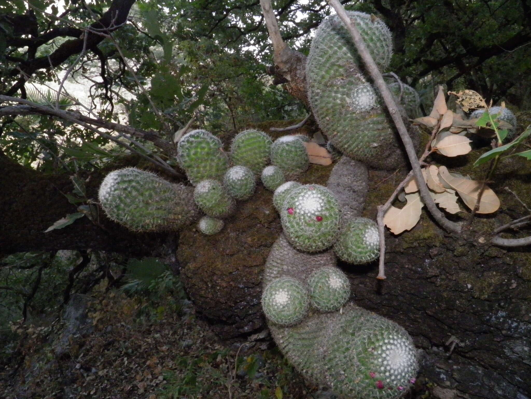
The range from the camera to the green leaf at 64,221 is 64.6 cm.
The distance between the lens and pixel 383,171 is 57.0 cm.
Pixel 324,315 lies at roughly 48.3 cm from the camera.
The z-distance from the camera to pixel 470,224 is 46.9 cm.
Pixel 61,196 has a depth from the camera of 71.0 cm.
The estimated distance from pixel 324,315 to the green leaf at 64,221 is 44.6 cm.
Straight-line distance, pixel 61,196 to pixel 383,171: 55.8 cm.
